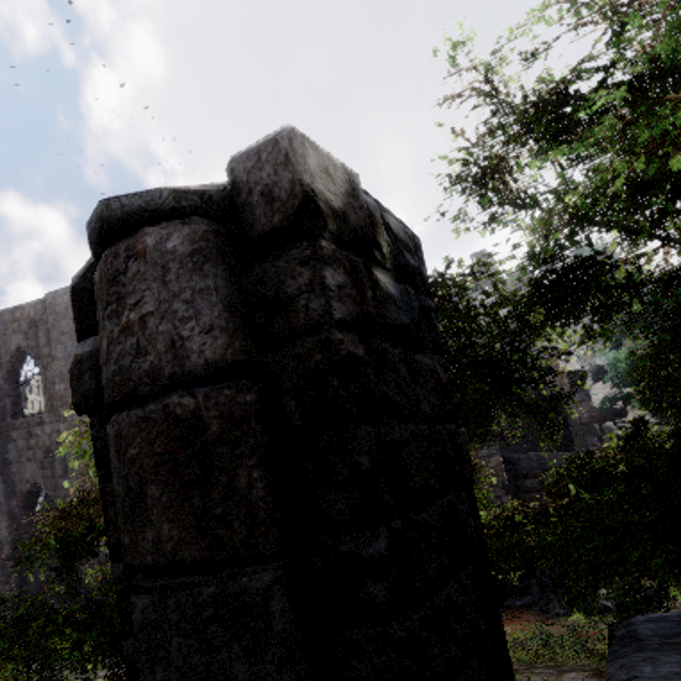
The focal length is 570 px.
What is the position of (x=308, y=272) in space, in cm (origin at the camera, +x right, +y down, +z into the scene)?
(-12, -23, 202)

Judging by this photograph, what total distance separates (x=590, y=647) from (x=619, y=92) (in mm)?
12931

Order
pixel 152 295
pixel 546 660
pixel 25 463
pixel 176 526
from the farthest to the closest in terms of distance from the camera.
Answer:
pixel 25 463 → pixel 546 660 → pixel 152 295 → pixel 176 526

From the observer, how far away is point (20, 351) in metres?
24.1

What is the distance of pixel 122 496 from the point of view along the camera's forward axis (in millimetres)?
1955

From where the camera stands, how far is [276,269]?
2076 millimetres

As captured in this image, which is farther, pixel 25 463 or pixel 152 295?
pixel 25 463

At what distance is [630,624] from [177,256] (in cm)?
219

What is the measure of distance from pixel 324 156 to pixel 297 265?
17.8 inches

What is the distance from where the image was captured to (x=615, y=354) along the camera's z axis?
3506 centimetres

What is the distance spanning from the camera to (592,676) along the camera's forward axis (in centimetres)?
1054

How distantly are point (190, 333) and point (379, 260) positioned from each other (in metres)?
0.94

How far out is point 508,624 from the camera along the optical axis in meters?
14.5

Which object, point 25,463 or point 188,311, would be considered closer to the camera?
point 188,311

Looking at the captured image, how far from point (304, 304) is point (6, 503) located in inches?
1021

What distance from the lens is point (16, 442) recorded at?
23.2 meters

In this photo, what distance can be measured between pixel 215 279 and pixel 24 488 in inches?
995

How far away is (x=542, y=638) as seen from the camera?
513 inches

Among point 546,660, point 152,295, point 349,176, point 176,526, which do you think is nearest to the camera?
point 176,526

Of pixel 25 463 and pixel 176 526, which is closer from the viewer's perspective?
pixel 176 526

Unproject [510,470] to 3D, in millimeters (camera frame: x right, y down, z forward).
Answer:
(7301, 5707, 25128)

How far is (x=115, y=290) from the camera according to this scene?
2.03 m

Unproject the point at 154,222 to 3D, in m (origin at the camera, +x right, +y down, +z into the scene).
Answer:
(-0.67, -0.42, 2.07)
